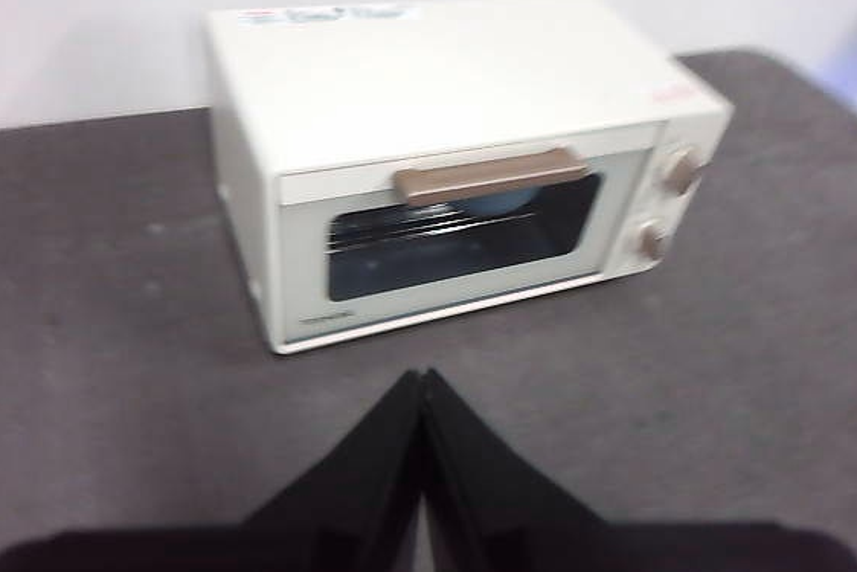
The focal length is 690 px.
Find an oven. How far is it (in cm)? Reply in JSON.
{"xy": [455, 160], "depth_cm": 44.8}
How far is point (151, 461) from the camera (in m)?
0.476
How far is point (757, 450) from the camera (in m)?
0.551
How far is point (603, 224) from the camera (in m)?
0.566
